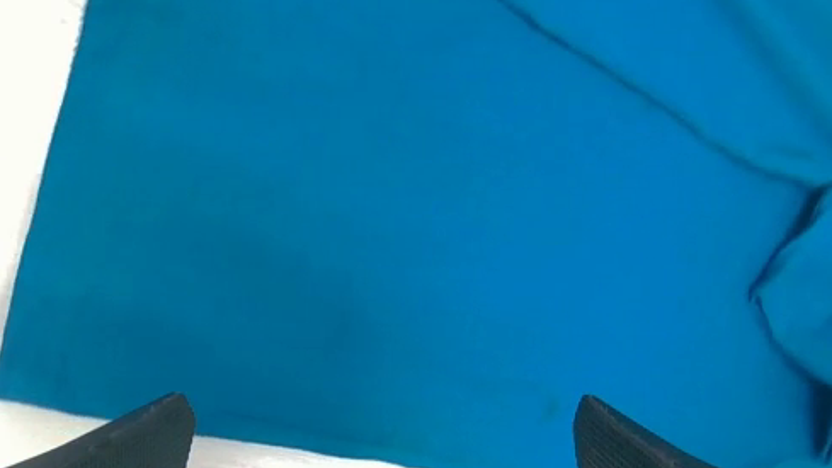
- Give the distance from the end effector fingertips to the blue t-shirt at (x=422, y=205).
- approx. 5.8 inches
